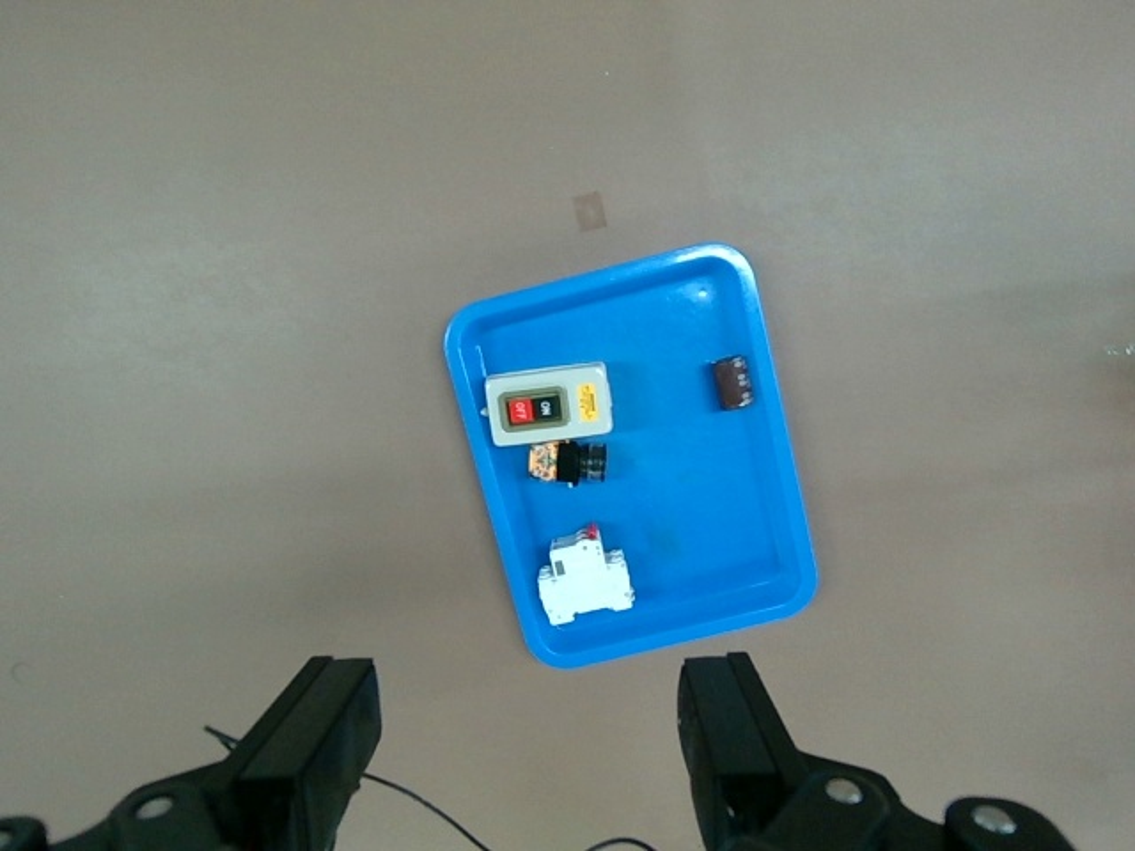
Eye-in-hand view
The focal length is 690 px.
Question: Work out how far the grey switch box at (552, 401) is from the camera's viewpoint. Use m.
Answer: Approximately 0.555 meters.

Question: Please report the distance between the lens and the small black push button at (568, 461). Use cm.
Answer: It's about 58.3 centimeters away.

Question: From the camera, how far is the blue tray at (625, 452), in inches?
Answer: It's 24.2 inches away.

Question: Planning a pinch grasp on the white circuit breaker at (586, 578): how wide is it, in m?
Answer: It's about 0.080 meters across.

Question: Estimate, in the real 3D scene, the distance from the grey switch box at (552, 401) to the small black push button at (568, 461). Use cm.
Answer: roughly 5.8 centimeters

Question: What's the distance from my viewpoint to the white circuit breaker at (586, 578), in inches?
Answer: Looks like 23.4 inches.

